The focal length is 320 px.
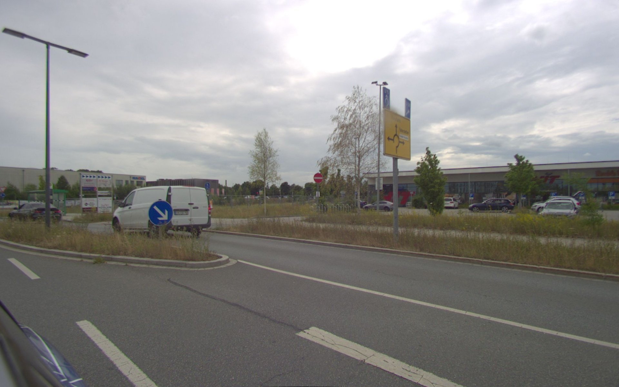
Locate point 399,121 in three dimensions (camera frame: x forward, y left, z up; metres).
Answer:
(10.35, -3.05, 2.21)

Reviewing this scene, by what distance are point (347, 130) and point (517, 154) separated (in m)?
23.5

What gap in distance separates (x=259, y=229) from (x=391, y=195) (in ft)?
177

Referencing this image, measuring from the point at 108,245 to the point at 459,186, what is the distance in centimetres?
5945

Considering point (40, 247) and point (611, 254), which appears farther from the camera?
point (40, 247)

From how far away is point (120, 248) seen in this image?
7851 millimetres

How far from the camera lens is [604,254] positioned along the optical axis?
6.98 metres

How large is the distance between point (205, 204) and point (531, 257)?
9.68 m

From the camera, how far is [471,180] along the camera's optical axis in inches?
2226

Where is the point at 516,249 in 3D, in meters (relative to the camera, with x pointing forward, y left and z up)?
(7.74, -5.09, -1.33)

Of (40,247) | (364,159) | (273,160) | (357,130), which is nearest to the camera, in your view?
(40,247)

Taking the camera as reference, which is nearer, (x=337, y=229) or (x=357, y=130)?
(x=337, y=229)

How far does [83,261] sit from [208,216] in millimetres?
4637

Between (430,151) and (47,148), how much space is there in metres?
20.6

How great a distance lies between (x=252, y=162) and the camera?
83.9 ft

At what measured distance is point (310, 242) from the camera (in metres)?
10.5

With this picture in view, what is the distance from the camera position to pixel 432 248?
332 inches

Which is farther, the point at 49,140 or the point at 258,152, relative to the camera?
the point at 258,152

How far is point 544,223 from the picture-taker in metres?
11.4

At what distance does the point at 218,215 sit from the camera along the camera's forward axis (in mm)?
11884

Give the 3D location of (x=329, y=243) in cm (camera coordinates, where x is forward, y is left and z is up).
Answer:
(1007, -78, -156)

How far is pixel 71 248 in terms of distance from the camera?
324 inches

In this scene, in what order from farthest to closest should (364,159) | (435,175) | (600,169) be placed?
(600,169) > (435,175) > (364,159)
